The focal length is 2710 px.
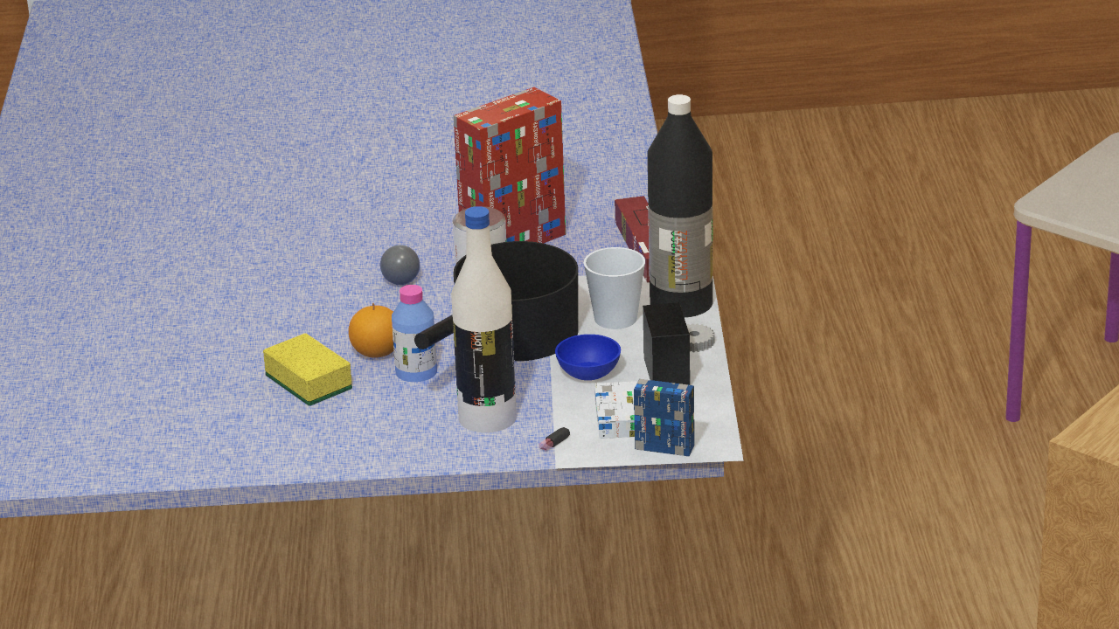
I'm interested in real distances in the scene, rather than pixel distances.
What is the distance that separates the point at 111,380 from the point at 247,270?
0.34 metres

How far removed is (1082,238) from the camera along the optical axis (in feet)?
16.21

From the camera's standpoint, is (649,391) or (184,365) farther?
(184,365)

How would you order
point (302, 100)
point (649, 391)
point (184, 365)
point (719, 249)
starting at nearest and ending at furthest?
point (649, 391) < point (184, 365) < point (302, 100) < point (719, 249)

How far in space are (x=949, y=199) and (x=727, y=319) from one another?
28.86 inches

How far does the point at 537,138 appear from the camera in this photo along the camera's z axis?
386.4 centimetres

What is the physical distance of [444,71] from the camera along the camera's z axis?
4.49 metres

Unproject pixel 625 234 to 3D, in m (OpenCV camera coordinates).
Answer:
(0.096, -0.116, 3.936)

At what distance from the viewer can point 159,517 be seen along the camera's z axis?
5038 mm

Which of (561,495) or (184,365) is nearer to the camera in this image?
(184,365)

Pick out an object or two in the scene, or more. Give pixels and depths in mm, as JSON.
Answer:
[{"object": "sponge", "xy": [308, 369], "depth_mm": 3576}, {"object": "bowl", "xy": [587, 355], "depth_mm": 3644}]

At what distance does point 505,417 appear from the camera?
11.482 feet

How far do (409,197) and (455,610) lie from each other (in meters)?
0.96

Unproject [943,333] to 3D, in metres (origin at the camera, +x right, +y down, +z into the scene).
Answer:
(0.784, 0.038, 5.541)

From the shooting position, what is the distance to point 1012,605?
471.1 cm

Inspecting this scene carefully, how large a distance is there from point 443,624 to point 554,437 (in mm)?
1326

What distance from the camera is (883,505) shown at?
499.7 centimetres

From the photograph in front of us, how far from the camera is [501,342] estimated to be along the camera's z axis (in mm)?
3444
